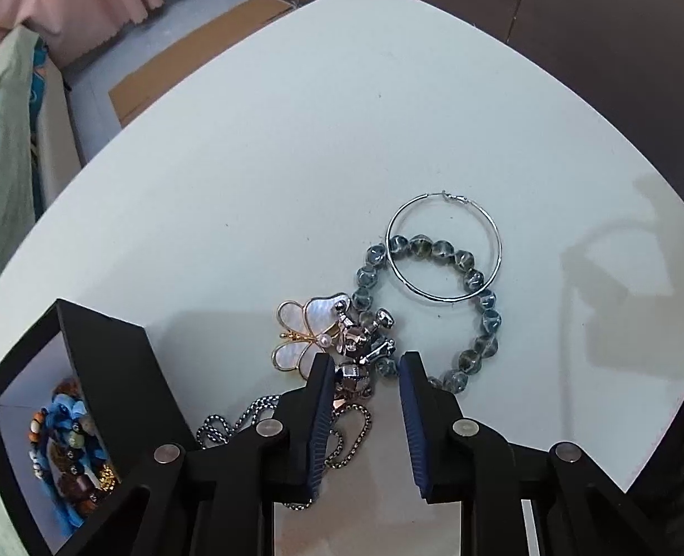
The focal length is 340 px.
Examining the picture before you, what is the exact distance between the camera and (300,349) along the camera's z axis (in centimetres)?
14.0

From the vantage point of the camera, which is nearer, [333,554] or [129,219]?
[333,554]

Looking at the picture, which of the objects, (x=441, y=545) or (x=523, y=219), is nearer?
(x=441, y=545)

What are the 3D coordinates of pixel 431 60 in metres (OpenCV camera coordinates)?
(0.054, -0.136, 0.177)

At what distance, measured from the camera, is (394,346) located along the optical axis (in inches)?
5.36

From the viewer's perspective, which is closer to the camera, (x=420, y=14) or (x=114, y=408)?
(x=114, y=408)

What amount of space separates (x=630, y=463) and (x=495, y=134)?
18.6 cm

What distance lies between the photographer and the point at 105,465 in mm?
114

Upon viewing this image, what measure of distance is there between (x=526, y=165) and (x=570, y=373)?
10.5 cm

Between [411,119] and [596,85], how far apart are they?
49.2 centimetres

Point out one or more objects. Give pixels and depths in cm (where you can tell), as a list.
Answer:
- silver hoop (444, 247)
- dark chain (353, 437)
- blue-grey bead bracelet (489, 326)
- black open box (101, 361): 10.3 cm
- pearly butterfly brooch (305, 332): 14.2 cm
- white table (305, 138): 17.0 cm

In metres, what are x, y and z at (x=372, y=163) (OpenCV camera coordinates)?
(0.014, -0.056, 0.162)

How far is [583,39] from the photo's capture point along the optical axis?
0.338 meters

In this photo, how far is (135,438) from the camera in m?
0.095

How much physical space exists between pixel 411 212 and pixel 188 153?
0.132 metres

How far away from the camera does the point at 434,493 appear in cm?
6.3

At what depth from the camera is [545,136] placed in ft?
0.506

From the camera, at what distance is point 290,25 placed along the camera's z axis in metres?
0.203
